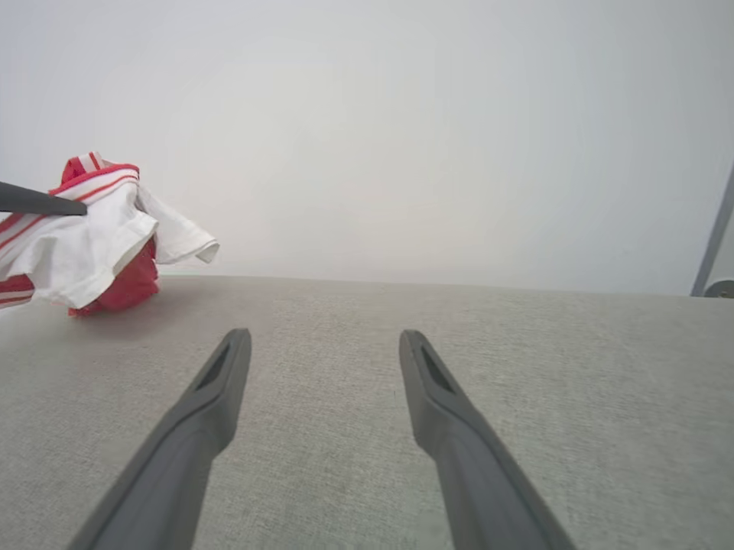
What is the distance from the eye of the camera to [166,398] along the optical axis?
256mm

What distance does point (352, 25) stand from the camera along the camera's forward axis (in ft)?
1.551

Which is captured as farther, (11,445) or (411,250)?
(411,250)

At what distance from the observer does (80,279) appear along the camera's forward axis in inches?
11.98

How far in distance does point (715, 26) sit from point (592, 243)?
9.82 inches

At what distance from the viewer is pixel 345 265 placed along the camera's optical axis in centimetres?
62.8

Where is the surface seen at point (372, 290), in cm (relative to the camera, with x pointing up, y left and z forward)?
(-1.6, -0.5, 38.5)

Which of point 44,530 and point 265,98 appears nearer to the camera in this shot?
point 44,530

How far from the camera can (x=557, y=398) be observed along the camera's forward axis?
0.765ft

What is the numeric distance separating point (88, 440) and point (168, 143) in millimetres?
528

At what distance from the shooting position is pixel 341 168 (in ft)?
1.829

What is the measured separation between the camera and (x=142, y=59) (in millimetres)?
551

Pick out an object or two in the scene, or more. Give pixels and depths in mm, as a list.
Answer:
- grey fabric-covered table (520, 382): 246 mm
- garment (76, 244): 302 mm
- pale wall (368, 114): 515 mm

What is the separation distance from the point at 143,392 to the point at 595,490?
0.282 meters

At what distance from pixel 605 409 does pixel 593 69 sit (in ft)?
1.275

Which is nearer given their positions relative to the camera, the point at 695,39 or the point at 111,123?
the point at 695,39

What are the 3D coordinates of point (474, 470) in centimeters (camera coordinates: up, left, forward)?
(-3.4, -1.9, 6.8)

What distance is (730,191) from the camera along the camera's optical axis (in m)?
0.461
